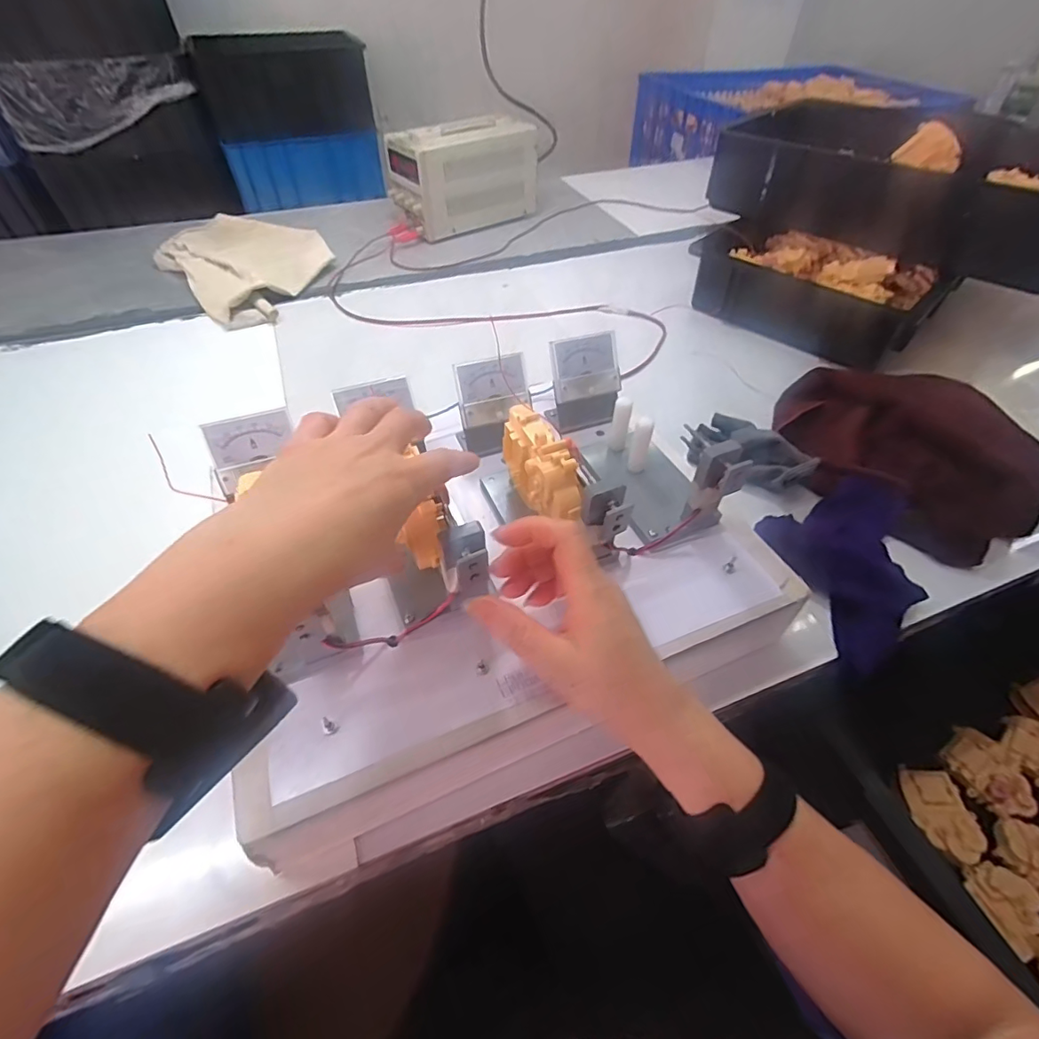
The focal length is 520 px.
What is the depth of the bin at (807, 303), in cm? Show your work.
Edges: (689, 248), (932, 315)
Real span ≈ 37.4 cm
Apparent span = √((932 − 689)² + (315 − 248)²) = 252 px
Distance from the camera = focal length × real span / apparent span = 520 × 37.4 / 252 = 77.2 cm
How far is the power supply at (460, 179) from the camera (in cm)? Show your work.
Edges: (387, 179), (536, 179)
Real span ≈ 28.6 cm
Apparent span = 536 − 387 = 149 px
Distance from the camera = focal length × real span / apparent span = 520 × 28.6 / 149 = 99.8 cm
